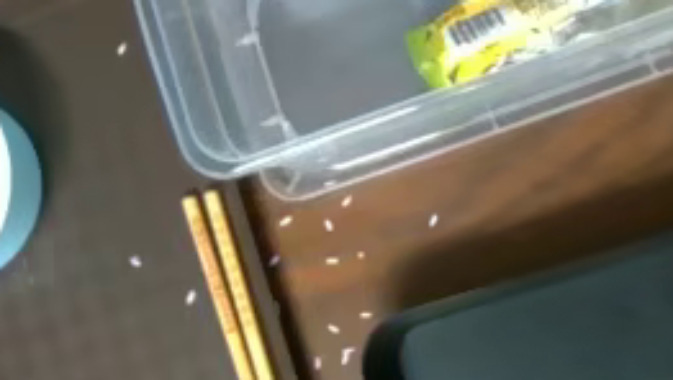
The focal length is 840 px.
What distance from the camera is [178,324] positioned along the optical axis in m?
0.447

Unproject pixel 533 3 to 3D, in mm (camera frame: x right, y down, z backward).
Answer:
(91, -86, -374)

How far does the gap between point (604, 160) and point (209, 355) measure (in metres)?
0.223

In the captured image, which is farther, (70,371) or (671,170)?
(70,371)

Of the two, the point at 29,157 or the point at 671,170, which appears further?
the point at 29,157

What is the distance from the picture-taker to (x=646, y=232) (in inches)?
15.37

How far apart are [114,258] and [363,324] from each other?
0.136 metres

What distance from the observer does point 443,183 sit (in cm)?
41.9

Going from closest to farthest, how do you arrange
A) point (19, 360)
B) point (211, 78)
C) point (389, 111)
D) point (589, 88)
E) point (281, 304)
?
point (389, 111) → point (211, 78) → point (589, 88) → point (281, 304) → point (19, 360)

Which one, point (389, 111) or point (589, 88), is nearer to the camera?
point (389, 111)

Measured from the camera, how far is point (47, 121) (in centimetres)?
47.5

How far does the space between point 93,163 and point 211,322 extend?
10.6cm

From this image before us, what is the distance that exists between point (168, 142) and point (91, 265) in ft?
0.248

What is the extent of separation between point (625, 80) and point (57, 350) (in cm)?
32.3

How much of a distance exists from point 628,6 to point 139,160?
0.261 m

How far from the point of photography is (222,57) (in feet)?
1.401

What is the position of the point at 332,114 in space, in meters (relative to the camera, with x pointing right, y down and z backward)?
(0.000, -0.039, -0.434)

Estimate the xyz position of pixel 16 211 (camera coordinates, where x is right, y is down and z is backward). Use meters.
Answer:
(-0.156, 0.011, -0.447)

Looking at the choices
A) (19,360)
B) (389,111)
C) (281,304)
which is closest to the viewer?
(389,111)

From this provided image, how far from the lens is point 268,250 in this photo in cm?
44.0

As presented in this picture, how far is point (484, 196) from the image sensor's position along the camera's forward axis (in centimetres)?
41.3

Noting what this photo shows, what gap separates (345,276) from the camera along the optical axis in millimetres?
429

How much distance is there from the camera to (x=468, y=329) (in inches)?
16.01
